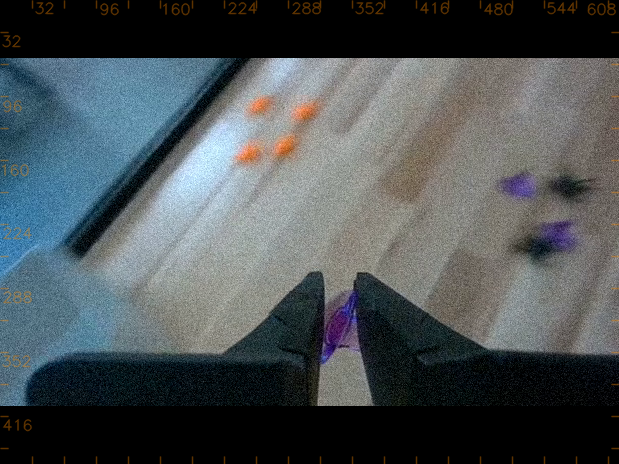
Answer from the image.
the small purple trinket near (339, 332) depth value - 24 centimetres.
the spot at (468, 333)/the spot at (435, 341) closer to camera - The spot at (435, 341).
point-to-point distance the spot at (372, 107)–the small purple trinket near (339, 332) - 22 centimetres.
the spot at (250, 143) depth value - 36 centimetres.
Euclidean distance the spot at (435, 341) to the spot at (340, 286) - 20 centimetres.
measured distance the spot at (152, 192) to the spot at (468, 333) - 33 centimetres.
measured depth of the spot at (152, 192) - 37 centimetres.
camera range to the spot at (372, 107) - 33 centimetres.
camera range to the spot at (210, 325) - 27 centimetres.
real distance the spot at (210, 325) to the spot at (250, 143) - 19 centimetres.
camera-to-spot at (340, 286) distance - 26 centimetres.
